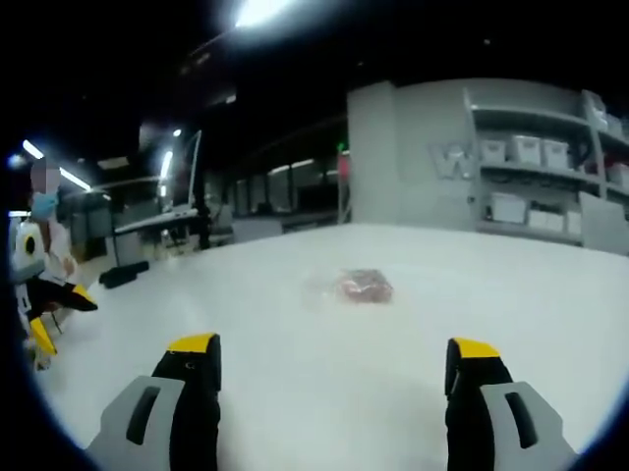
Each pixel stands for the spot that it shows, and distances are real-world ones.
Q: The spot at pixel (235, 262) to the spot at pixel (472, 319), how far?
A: Just about 47.8 cm.
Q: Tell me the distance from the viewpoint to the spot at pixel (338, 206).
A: Its depth is about 322.1 cm.
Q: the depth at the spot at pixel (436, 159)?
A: About 248.6 cm from the camera.
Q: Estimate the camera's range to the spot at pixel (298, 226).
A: Its depth is about 252.6 cm.
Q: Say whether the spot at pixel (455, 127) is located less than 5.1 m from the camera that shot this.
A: Yes
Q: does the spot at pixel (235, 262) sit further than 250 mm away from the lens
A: Yes
